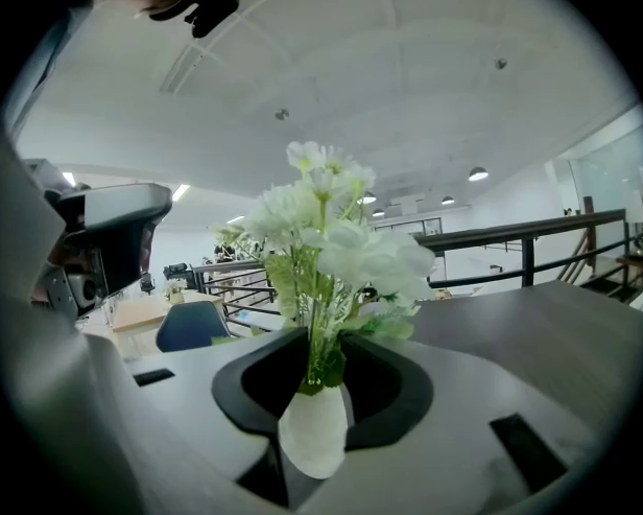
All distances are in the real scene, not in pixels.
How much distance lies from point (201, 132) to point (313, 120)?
203.3 cm

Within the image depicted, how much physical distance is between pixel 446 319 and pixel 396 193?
6.441m

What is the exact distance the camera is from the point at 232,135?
2.108m

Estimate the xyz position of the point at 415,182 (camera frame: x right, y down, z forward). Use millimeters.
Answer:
(3525, -2785, 4993)

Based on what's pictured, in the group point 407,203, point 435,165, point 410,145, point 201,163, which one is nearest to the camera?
point 201,163

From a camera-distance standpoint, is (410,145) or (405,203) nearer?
(410,145)

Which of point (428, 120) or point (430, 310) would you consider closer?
point (430, 310)

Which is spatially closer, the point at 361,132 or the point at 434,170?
the point at 361,132

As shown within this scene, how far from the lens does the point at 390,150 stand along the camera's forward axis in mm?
3495

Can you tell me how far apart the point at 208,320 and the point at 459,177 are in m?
7.532

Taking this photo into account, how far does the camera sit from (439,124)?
7.784 feet

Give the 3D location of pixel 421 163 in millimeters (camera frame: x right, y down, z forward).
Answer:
(3077, -2881, 3914)

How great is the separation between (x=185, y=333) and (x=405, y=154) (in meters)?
5.366

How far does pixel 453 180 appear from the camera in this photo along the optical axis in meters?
4.557

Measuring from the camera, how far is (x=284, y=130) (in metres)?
2.597

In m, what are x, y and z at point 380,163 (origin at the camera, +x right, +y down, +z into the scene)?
(1.737, -2.763, 4.047)

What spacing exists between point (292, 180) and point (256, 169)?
1048 mm

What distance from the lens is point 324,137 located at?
298.4 cm

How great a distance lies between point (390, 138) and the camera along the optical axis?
119.88 inches

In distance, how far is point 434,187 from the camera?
5010mm

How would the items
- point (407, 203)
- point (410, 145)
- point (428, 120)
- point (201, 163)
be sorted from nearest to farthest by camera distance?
point (201, 163), point (428, 120), point (410, 145), point (407, 203)

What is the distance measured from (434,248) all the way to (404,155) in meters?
4.497

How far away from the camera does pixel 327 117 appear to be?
2.439 meters
